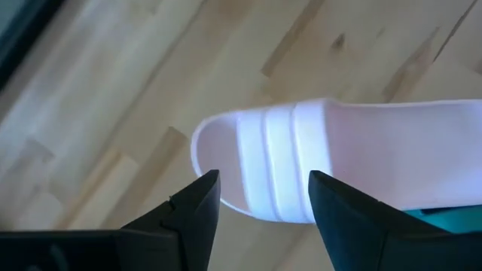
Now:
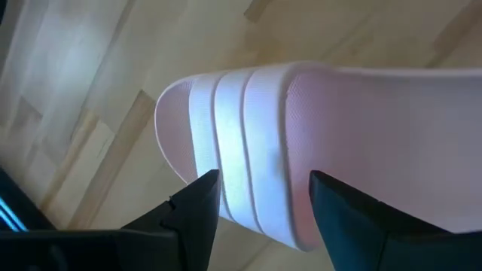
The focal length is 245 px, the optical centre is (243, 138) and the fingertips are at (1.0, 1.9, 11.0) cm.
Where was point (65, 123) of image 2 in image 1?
[80, 162]
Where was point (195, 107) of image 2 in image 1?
[246, 132]
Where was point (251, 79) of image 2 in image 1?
[296, 109]
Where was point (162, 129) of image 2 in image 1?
[201, 155]
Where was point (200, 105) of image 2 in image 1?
[252, 130]
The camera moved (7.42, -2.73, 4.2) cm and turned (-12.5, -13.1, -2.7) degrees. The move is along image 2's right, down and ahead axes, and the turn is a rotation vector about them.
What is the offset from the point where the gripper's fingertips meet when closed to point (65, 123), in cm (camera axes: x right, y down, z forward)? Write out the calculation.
Same point in image 1: (80, 162)
Lens distortion: small
With the camera's turn undone = (80, 162) rotated by (12.5, 13.1, 2.7) degrees = (151, 103)
Shift in x = 151 - 65 = 86 px
Pixels from centre = 151 - 243 = -92 px
Depth = (focal length · move right - pixels from centre · move ahead) / shift = (245 · 7.42 - (-92) · 4.2) / 86 = (1817.9 - (-386.4)) / 86 = 2204.3 / 86 = 25.6 cm
Right of the camera ≈ -18.8 cm
Down from the camera ≈ -1.6 cm
From the fingertips = (right, down, depth) - fingertips = (-18.8, -1.6, 25.6) - (1.0, 1.9, 11.0) = (-19.8, -3.5, 14.6) cm
Between the fingers? no
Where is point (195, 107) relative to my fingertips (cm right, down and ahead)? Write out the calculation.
Same point in image 1: (246, 132)
Lens distortion: small
With the camera's turn undone = (246, 132) rotated by (12.5, 13.1, 2.7) degrees = (306, 78)
Shift in x = 306 - 195 = 111 px
Pixels from centre = 306 - 243 = 63 px
Depth = (focal length · move right - pixels from centre · move ahead) / shift = (245 · 7.42 - 63 · 4.2) / 111 = (1817.9 - 264.6) / 111 = 1553.3 / 111 = 14.0 cm
Right of the camera = (x - centre x) · depth / focal length = (195 - 243) · 14.0 / 245 = -2.7 cm
Down from the camera = (y - centre y) · depth / focal length = (107 - 138) · 14.0 / 245 = -1.8 cm
From the fingertips = (right, down, depth) - fingertips = (-2.7, -1.8, 14.0) - (1.0, 1.9, 11.0) = (-3.7, -3.7, 3.0) cm
Between the fingers? no
